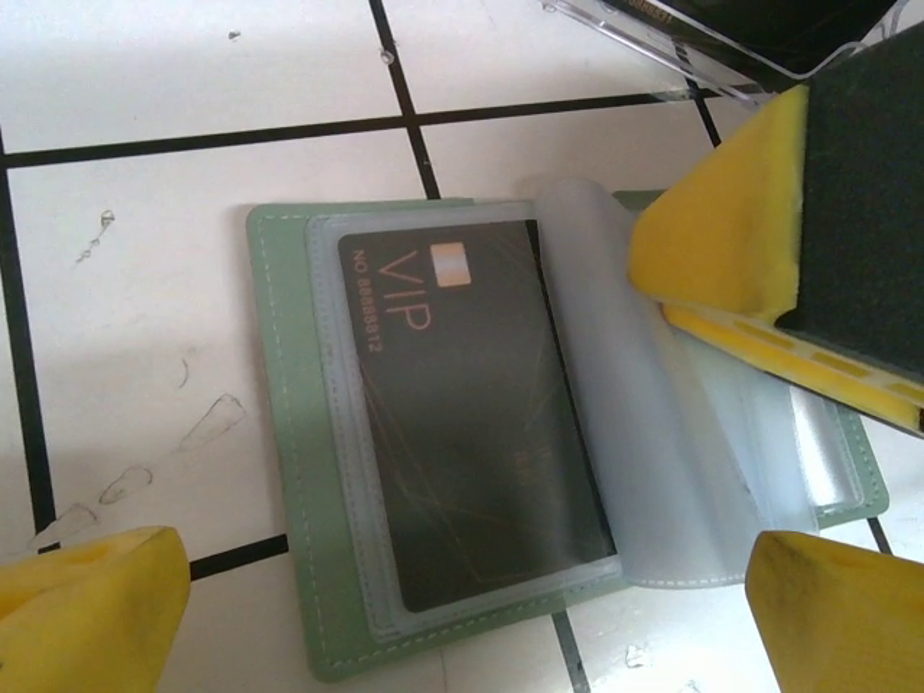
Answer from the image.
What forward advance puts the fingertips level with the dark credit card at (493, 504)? 31 mm
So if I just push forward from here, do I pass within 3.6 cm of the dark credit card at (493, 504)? yes
